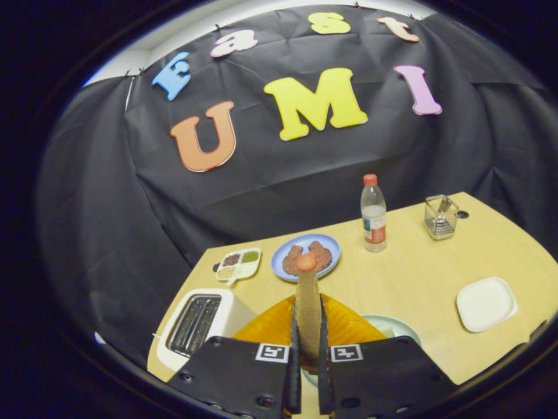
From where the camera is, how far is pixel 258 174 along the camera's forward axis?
2.487 ft

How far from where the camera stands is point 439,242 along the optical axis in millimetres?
374

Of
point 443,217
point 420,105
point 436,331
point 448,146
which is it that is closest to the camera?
point 436,331

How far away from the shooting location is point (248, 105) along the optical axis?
651 millimetres

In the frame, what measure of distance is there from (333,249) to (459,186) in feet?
2.568

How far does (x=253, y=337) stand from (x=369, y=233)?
0.444 metres

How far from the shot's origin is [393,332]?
21.1 centimetres

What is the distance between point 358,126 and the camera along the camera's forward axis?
0.617 metres

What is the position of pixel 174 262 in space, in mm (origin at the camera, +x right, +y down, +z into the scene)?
(-590, 318, 874)

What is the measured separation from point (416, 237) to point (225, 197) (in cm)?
75.8

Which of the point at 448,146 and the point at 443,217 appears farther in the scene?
the point at 448,146

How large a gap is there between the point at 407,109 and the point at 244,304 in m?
0.904

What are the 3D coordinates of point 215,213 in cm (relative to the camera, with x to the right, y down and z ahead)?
(-29.7, 2.2, 84.4)

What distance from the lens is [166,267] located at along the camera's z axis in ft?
2.707

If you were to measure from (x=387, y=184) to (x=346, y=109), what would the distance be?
40.0cm

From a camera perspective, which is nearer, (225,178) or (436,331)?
(436,331)

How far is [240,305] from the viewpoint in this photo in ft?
0.859

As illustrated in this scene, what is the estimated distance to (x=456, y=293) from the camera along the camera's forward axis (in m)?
0.211

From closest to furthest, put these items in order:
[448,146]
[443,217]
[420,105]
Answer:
[443,217] < [420,105] < [448,146]

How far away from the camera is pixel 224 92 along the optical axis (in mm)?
633

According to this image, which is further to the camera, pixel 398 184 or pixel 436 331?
pixel 398 184

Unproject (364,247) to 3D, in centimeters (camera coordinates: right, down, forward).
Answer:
(24.8, 12.8, 50.3)

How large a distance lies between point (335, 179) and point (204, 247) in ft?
2.490
